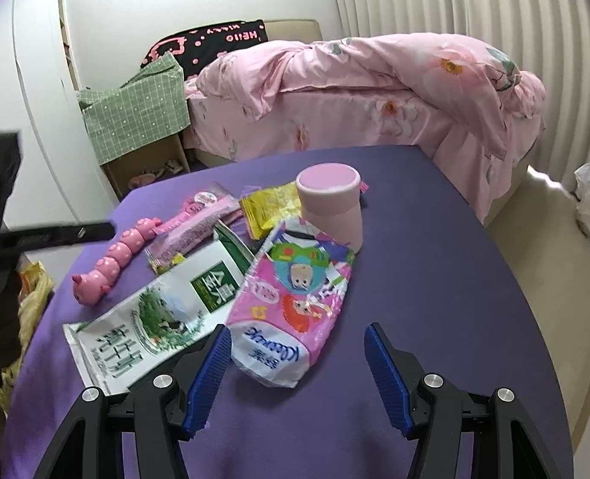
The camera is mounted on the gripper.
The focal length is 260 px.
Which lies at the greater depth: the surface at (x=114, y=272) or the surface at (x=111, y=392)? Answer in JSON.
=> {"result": "surface at (x=114, y=272)"}
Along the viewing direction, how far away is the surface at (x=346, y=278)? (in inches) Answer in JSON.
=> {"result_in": 7.0}
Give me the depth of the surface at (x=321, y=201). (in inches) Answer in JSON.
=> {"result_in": 7.3}
